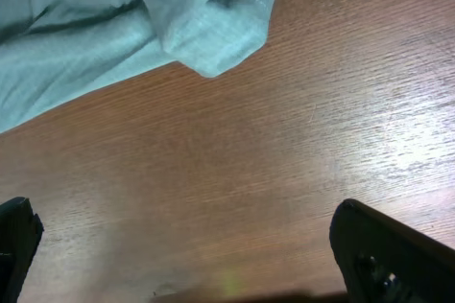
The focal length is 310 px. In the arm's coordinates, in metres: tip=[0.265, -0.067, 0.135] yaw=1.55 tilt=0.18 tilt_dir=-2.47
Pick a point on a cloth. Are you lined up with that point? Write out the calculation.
Cloth: pixel (14, 33)
Where the gripper would land: (207, 120)
Error right in the picture ≈ -0.140 m
Error up in the picture ≈ 0.064 m
Picture right, in the arm's axes = (cos(yaw), sin(yaw)) = (cos(1.55), sin(1.55)) = (0.021, 1.000)
Picture up, in the arm's axes = (-sin(yaw), cos(yaw)) = (-1.000, 0.021)
Move = error right × picture right + error up × picture up = -0.140 × (0.021, 1.000) + 0.064 × (-1.000, 0.021) = (-0.067, -0.139) m
Goal = tip + move = (0.265, -0.067) + (-0.067, -0.139) = (0.198, -0.206) m
Distance to move = √((-0.067)² + (-0.139)²) = 0.154 m
Lined up (within 0.02 m)? 0.154 ≥ 0.02, so no
